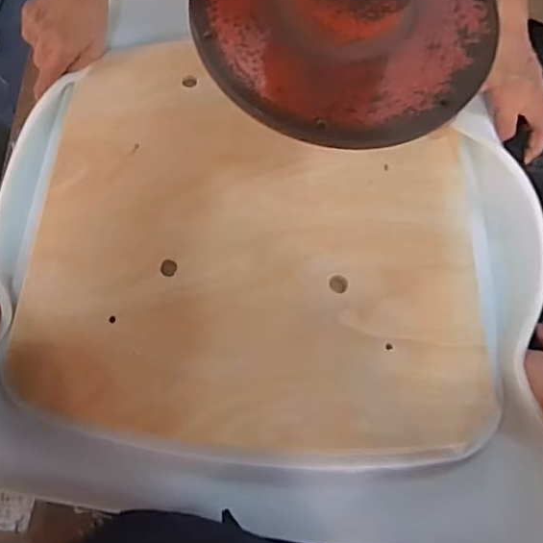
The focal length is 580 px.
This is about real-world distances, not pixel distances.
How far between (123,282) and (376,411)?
270 mm

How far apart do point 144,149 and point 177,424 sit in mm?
285

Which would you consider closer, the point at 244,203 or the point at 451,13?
the point at 451,13

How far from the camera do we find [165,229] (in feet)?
1.93

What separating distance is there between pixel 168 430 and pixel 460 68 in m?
0.40

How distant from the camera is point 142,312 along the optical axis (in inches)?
21.98

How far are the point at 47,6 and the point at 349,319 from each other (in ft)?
1.50

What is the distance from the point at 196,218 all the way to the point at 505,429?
358mm

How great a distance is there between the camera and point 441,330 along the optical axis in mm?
599

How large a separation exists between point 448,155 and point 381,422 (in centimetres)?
29.2

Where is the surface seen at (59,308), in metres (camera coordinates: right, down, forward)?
(-0.212, 0.035, 0.549)

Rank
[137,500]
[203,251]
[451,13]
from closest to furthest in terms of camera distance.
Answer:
[451,13], [137,500], [203,251]

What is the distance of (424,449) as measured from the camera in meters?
0.58

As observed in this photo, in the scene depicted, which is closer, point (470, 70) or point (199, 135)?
point (470, 70)

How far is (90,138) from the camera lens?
1.978ft

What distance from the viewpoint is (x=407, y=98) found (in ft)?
0.87

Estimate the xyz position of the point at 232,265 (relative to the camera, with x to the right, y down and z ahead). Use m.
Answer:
(-0.044, -0.008, 0.581)

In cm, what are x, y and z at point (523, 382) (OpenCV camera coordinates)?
(22.8, 9.8, 59.6)

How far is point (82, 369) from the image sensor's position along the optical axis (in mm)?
534

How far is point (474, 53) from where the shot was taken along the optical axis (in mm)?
278

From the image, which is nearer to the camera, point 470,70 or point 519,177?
point 470,70

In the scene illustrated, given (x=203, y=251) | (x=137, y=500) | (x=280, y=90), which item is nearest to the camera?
(x=280, y=90)

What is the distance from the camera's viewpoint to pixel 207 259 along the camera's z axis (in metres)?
0.58
